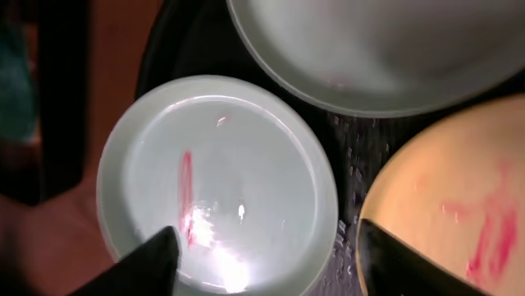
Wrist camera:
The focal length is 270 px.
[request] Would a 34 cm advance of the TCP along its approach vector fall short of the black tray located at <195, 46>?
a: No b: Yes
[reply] a
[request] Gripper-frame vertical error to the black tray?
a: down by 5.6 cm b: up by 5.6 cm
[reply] b
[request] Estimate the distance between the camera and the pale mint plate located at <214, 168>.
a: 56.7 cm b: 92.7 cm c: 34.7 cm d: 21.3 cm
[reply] d
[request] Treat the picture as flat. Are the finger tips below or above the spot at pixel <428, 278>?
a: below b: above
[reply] b
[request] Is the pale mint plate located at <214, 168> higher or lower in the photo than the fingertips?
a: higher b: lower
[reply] a
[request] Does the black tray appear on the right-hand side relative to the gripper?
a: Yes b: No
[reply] b
